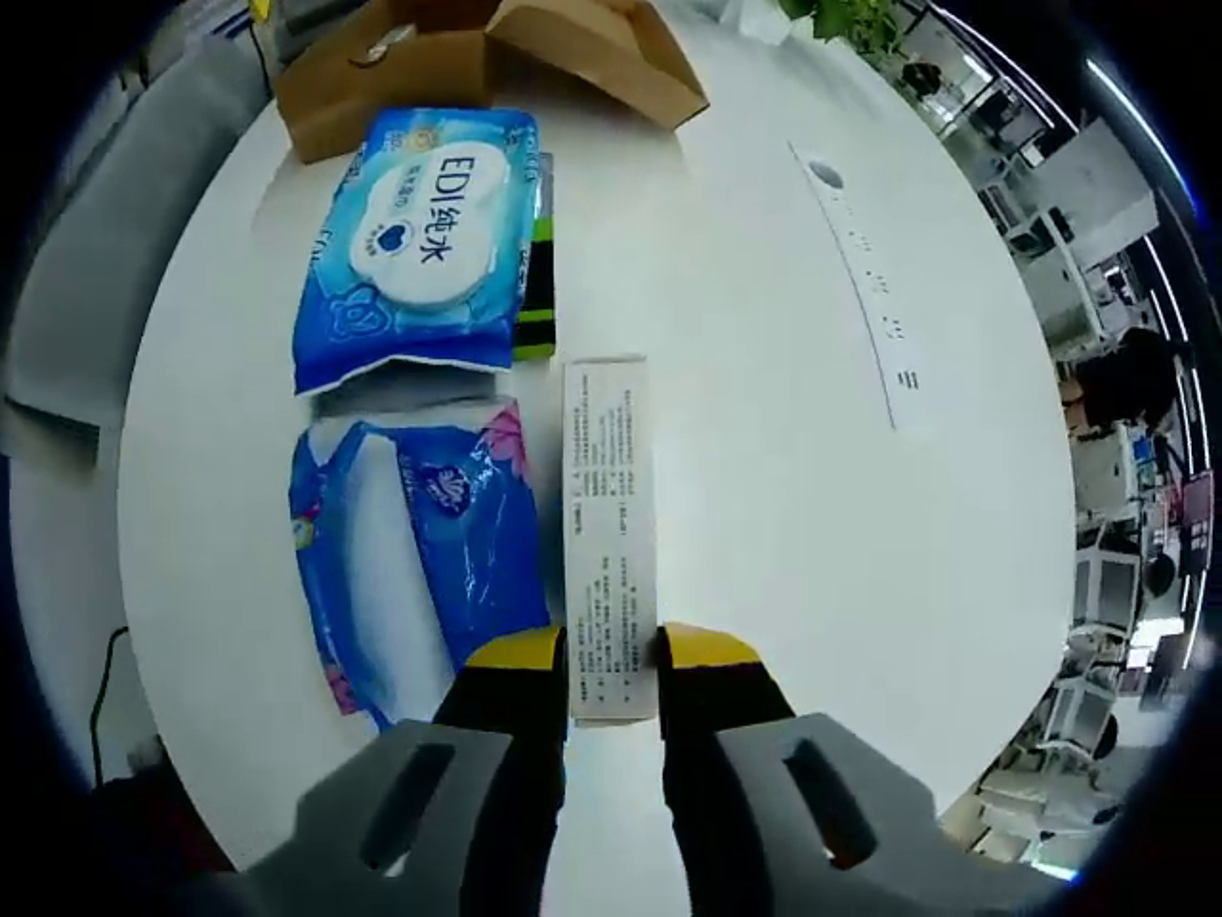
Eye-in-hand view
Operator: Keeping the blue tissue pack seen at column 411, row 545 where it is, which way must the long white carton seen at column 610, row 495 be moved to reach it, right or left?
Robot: left
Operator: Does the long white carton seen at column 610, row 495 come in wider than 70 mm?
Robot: no
